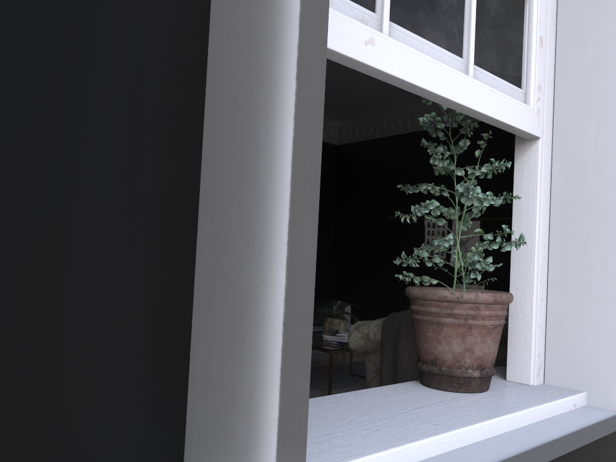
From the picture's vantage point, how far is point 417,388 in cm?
190

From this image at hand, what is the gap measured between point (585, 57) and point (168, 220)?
1774mm

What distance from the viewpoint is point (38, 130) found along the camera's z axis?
0.89m

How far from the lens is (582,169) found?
2.05 metres

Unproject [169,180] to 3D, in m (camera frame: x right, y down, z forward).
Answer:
(-0.26, -0.09, 1.04)

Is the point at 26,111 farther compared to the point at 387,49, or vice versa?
the point at 387,49

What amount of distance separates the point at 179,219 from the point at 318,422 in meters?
0.69

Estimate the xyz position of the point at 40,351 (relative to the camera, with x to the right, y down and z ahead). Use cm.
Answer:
(-43, 19, 88)

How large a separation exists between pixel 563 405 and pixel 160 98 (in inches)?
63.5

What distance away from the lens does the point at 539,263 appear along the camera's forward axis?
207 centimetres

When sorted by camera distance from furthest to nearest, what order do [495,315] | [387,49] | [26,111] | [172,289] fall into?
1. [495,315]
2. [387,49]
3. [172,289]
4. [26,111]

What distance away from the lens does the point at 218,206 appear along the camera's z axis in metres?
1.03

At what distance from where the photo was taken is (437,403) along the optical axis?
1686 mm

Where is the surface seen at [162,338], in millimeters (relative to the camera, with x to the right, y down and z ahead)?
(-270, 199, 1025)

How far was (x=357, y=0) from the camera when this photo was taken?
4.72ft

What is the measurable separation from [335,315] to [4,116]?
5.11 metres

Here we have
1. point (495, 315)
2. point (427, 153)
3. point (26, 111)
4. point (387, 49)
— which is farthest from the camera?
point (427, 153)

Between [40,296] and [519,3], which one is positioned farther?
[519,3]

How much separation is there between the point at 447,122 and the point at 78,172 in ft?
26.3

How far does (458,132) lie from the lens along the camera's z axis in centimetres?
827

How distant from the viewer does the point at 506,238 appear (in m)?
7.56

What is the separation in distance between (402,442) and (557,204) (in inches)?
49.2

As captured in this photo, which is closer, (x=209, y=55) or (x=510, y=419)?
(x=209, y=55)
